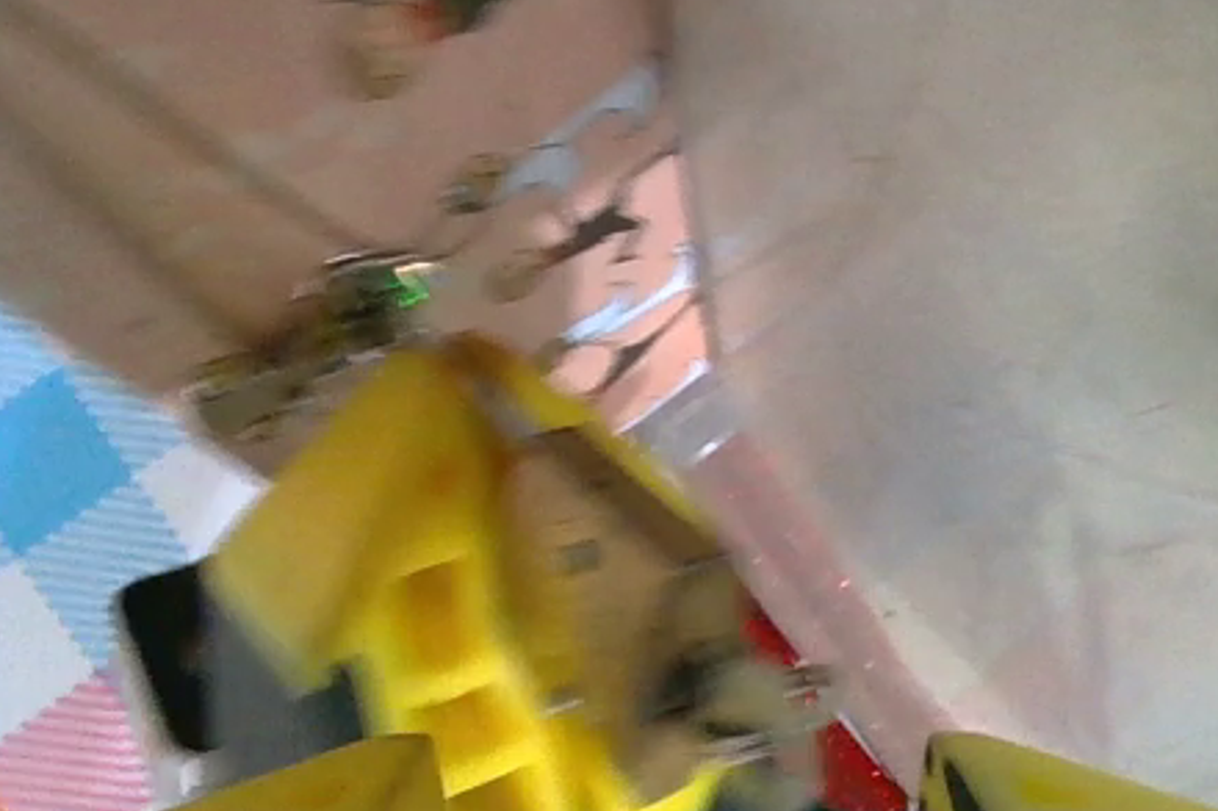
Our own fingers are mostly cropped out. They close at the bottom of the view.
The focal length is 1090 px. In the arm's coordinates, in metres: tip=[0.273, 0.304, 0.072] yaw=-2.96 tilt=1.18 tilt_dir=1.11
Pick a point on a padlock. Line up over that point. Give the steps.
Padlock: pixel (640, 635)
Where the gripper would land: (1180, 406)
Error right in the image ≈ -0.012 m
Error up in the image ≈ -0.005 m
Image right, in the arm's axes = (cos(yaw), sin(yaw)) = (cos(-2.96), sin(-2.96)) = (-0.984, -0.181)
Image up, in the arm's axes = (-sin(yaw), cos(yaw)) = (0.181, -0.984)
Move = error right × image right + error up × image up = -0.012 × (-0.984, -0.181) + (-0.005) × (0.181, -0.984) = (0.011, 0.007) m
New position = tip + move = (0.273, 0.304) + (0.011, 0.007) = (0.284, 0.311) m
Distance to move = √(0.011² + 0.007²) = 0.013 m
Already lined up (within 0.02 m)? 0.013 < 0.02, so yes
